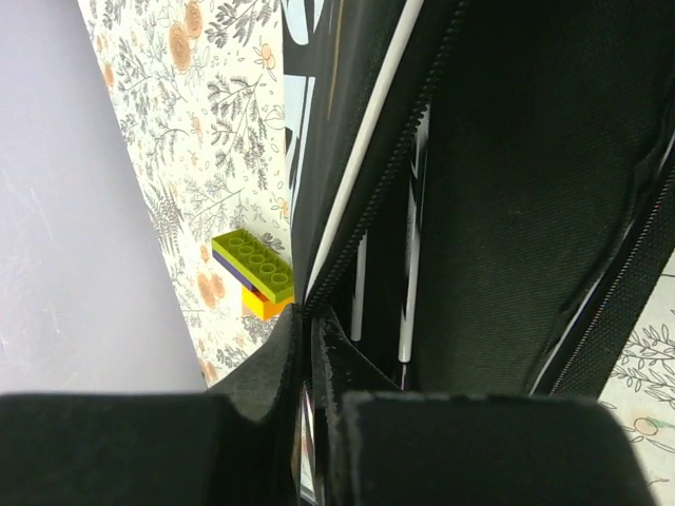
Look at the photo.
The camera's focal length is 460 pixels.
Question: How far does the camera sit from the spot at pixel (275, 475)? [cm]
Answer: Around 5.5 cm.

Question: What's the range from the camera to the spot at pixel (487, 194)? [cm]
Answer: The depth is 20.0 cm.

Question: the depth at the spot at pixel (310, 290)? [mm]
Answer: About 125 mm.

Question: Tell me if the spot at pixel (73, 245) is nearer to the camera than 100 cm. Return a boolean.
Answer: true

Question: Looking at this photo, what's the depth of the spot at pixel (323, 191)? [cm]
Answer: Looks like 11.8 cm.

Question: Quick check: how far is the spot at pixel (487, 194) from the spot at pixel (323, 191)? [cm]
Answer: approx 10.7 cm

